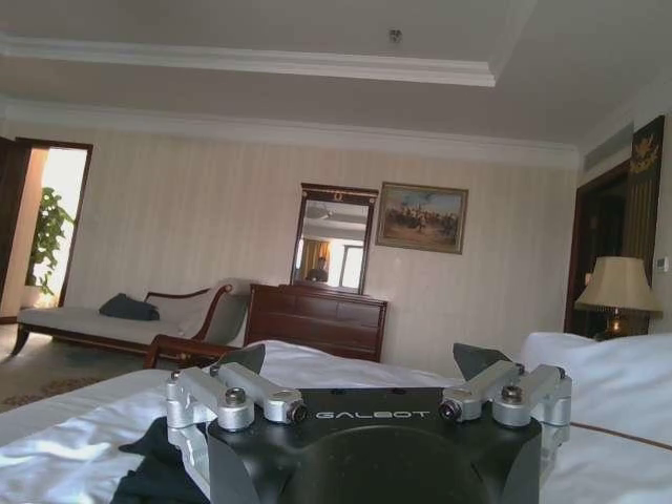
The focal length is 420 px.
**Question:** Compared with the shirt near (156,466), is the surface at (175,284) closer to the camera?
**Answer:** no

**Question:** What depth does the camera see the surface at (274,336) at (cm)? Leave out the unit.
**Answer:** 333

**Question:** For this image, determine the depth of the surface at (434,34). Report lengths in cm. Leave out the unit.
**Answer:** 253

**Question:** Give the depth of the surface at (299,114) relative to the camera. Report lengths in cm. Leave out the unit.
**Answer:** 368

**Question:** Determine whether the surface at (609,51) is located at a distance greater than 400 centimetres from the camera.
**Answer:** no

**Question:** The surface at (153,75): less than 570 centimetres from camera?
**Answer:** yes

